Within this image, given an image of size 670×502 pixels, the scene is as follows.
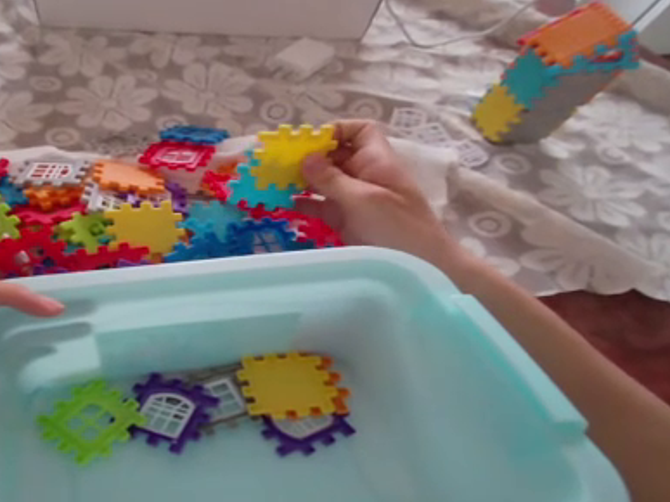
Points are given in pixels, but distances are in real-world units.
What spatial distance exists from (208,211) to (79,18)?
0.354 meters

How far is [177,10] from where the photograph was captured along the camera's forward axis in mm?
557

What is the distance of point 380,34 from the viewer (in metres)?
0.655

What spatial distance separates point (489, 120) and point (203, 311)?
1.296 ft

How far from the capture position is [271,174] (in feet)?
1.148

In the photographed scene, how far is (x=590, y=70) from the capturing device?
49.8 centimetres

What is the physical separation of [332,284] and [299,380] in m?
0.084

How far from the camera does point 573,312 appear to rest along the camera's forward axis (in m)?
0.474

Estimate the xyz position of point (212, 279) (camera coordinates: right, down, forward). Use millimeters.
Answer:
(-62, 19, 272)

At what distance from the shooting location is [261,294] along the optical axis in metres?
0.295

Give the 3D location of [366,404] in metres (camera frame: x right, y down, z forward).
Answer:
(0.016, 0.119, 0.334)

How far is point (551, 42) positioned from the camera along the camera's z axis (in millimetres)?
495

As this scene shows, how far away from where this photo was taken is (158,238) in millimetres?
355

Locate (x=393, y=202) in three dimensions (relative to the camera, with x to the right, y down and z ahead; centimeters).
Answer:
(2.8, -3.5, 33.4)

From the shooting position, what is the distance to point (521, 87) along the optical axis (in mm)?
526
